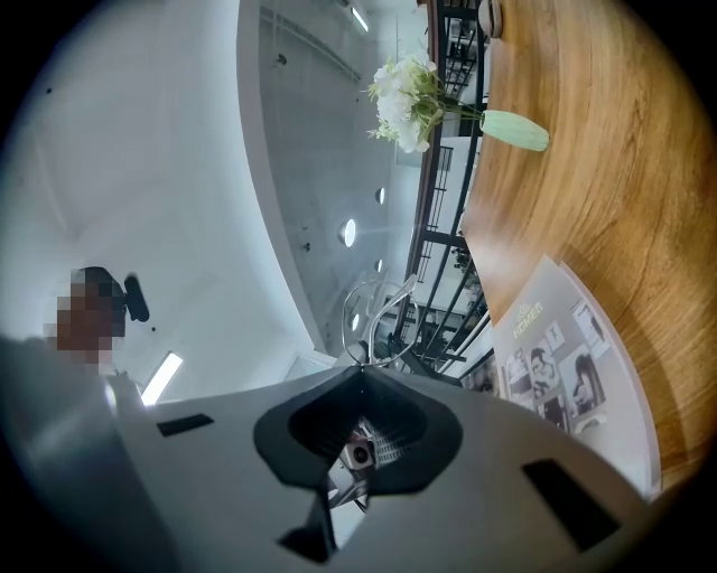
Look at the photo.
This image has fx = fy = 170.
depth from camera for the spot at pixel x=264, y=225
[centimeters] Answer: 126.2 cm
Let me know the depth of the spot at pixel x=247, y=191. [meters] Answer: 1.102 m
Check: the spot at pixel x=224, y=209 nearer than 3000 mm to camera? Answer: yes
